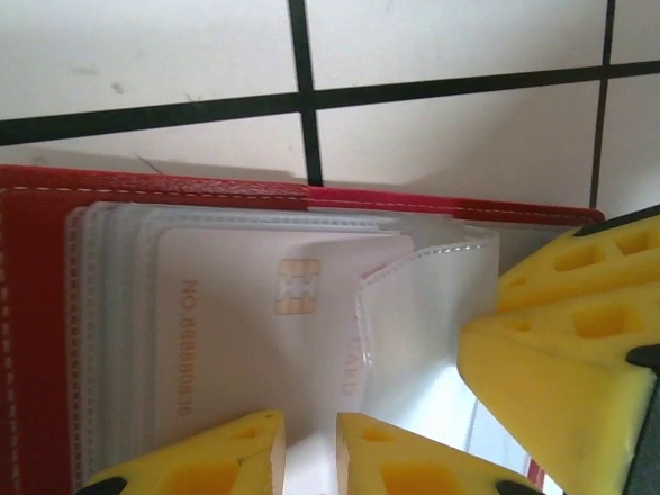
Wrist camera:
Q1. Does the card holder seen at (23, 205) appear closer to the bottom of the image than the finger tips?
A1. no

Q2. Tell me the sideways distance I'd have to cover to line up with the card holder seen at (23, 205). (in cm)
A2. 4.8 left

